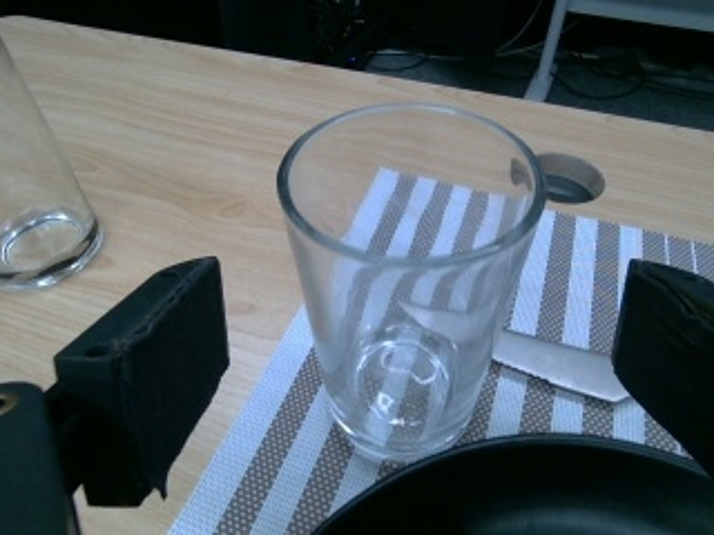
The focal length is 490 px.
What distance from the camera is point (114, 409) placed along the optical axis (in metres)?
0.064

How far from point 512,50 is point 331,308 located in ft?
6.191

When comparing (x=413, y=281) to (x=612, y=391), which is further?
(x=612, y=391)

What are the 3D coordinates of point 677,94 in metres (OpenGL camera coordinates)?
(1.071, 0.579, -1.561)

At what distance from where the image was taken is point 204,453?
18.3 centimetres

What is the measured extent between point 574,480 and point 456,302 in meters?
0.087

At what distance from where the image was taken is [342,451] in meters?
0.181

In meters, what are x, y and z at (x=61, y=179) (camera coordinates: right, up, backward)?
(-0.139, 0.042, -0.233)

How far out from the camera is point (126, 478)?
0.068 metres

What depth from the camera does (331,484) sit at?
0.173 meters

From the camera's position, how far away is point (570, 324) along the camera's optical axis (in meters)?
0.214

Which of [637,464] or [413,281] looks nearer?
[413,281]

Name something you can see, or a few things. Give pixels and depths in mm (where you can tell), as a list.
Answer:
- knife [563,362]: 194 mm
- clear glass [409,277]

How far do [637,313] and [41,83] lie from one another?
454 mm

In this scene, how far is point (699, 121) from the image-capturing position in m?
1.452

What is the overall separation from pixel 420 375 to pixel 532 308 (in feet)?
0.377

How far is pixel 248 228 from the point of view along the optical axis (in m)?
0.267

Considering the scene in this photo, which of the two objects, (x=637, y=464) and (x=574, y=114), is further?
(x=574, y=114)
